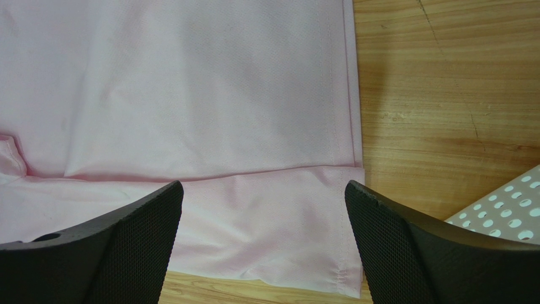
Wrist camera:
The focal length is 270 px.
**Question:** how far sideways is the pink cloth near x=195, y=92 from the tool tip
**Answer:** left 6.0 cm

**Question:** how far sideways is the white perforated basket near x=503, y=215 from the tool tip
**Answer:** right 14.6 cm

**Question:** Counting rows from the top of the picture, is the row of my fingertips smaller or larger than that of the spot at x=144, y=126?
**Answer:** larger

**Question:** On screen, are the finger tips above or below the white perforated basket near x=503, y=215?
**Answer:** above

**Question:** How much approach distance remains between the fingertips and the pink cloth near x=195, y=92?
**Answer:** ~10.5 cm

